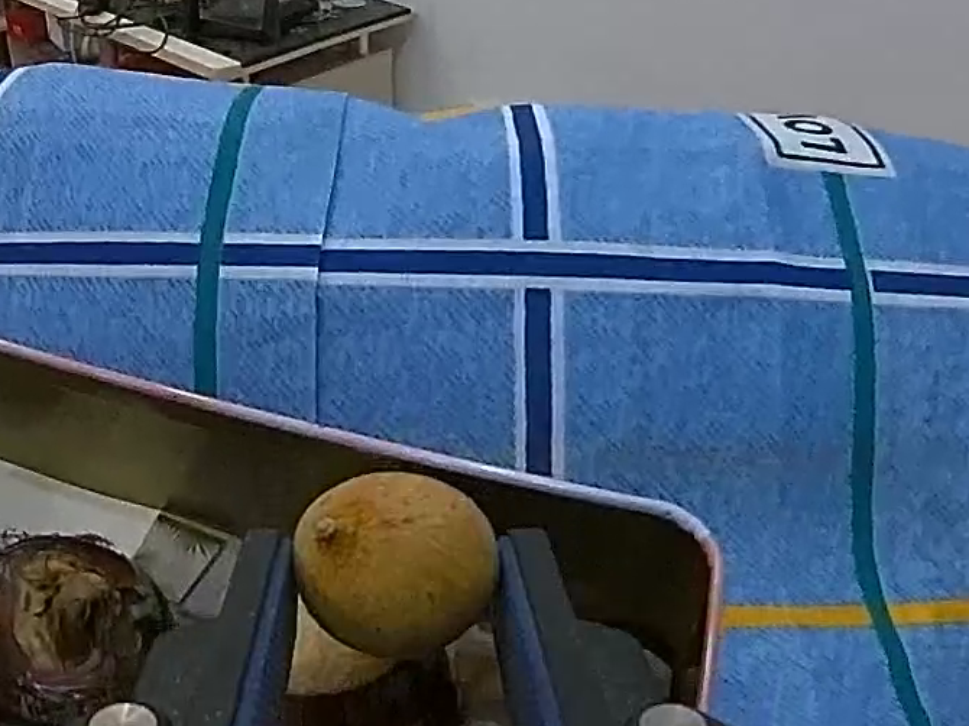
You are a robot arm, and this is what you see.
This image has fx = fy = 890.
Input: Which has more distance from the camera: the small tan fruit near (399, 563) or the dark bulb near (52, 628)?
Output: Between the dark bulb near (52, 628) and the small tan fruit near (399, 563), the more distant from the lens is the dark bulb.
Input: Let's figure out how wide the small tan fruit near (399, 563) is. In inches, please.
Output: A gripper closing on the small tan fruit near (399, 563) needs an opening of about 1.0 in.
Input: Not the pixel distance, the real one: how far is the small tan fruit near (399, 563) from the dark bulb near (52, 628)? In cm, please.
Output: Taking depth into account, the small tan fruit near (399, 563) and the dark bulb near (52, 628) are 7.0 cm apart.
